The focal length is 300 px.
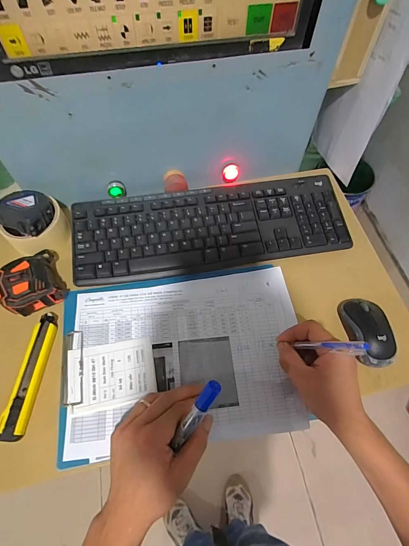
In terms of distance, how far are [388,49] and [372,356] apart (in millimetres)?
412

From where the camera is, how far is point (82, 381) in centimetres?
38.7

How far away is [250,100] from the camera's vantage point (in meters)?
0.434

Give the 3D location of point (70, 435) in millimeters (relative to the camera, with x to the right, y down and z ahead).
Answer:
(-160, 194, 362)

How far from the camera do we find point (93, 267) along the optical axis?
44.7cm

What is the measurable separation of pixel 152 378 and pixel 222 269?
0.184 metres

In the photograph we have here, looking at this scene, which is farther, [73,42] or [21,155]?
[21,155]

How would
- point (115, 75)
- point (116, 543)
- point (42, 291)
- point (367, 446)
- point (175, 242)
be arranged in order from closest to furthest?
point (116, 543) → point (367, 446) → point (115, 75) → point (42, 291) → point (175, 242)

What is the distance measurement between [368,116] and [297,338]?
1.195 feet

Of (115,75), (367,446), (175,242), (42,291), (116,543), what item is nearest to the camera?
(116,543)

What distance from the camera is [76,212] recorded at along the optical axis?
47.6 centimetres

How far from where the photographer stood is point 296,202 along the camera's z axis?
504 mm

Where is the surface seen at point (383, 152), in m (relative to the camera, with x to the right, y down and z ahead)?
(0.890, -0.598, 1.508)

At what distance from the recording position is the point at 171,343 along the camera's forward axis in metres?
0.416

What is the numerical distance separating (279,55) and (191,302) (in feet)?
1.136

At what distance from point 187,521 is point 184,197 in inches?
48.92

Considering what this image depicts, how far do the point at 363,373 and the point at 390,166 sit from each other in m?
1.451

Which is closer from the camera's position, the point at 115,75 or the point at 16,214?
the point at 115,75

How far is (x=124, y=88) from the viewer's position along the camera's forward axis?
380 mm

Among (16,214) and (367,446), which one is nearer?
(367,446)

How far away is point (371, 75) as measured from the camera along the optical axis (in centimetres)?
44.8

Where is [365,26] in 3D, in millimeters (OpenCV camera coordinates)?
(212, -326, 400)

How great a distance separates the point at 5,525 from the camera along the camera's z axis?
4.367 ft
